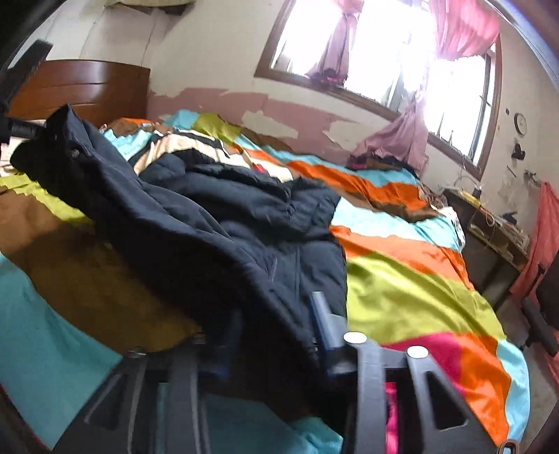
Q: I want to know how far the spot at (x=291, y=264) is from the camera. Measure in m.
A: 0.307 m.
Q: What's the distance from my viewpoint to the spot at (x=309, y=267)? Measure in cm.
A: 30.0 cm.
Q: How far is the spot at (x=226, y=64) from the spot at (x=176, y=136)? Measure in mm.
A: 854 mm.
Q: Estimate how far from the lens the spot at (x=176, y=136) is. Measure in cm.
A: 66.1 cm.
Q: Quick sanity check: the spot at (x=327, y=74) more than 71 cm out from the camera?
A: Yes.
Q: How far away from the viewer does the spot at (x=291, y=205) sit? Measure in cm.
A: 46.2 cm.
